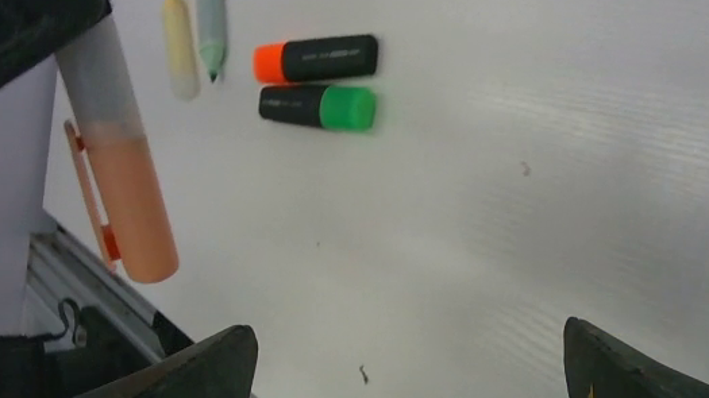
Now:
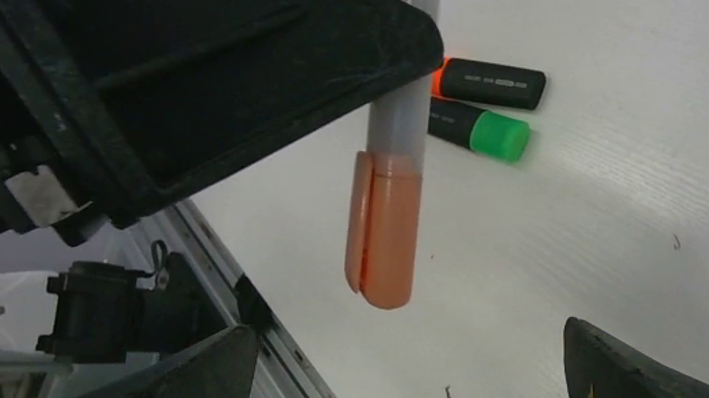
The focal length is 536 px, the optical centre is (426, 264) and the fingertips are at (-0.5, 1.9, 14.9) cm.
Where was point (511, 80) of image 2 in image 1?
[344, 49]
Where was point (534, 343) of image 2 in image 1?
[446, 301]
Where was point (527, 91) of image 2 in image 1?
[361, 56]
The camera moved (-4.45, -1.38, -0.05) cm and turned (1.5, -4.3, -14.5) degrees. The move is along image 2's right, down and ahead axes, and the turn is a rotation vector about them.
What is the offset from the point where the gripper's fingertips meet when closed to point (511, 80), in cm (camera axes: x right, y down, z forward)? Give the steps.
Match in image 1: (344, 49)
Lens distortion: small
With the camera's turn undone = (344, 49) rotated by (-1.5, 4.3, 14.5) degrees = (439, 58)
Parallax in x = 439 - 511 = -72 px
Pixels from centre = 439 - 426 = 13 px
Depth = (focal length · move right - pixels from centre · move ahead) / parallax = (536 · (-4.45) - 13 · (-0.05)) / (-72) = (-2385.2 - (-0.65)) / (-72) = -2384.55 / (-72) = 33.1 cm
Right of the camera = (x - centre x) · depth / focal length = (511 - 426) · 33.1 / 536 = 5.2 cm
Down from the camera = (y - centre y) · depth / focal length = (80 - 264) · 33.1 / 536 = -11.4 cm
From the fingertips = (right, down, depth) - fingertips = (5.2, -11.4, 33.1) - (-0.5, 1.9, 14.9) = (5.7, -13.3, 18.2) cm
Between the fingers? no
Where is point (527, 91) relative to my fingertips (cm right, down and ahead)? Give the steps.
Match in image 1: (361, 56)
Lens distortion: small
With the camera's turn undone = (361, 56) rotated by (-1.5, 4.3, 14.5) degrees = (453, 68)
Parallax in x = 453 - 527 = -74 px
Pixels from centre = 453 - 426 = 27 px
Depth = (focal length · move right - pixels from centre · move ahead) / parallax = (536 · (-4.45) - 27 · (-0.05)) / (-74) = (-2385.2 - (-1.35)) / (-74) = -2383.85 / (-74) = 32.2 cm
Right of the camera = (x - centre x) · depth / focal length = (527 - 426) · 32.2 / 536 = 6.1 cm
Down from the camera = (y - centre y) · depth / focal length = (91 - 264) · 32.2 / 536 = -10.4 cm
From the fingertips = (right, down, depth) - fingertips = (6.1, -10.4, 32.2) - (-0.5, 1.9, 14.9) = (6.6, -12.3, 17.3) cm
Between the fingers? no
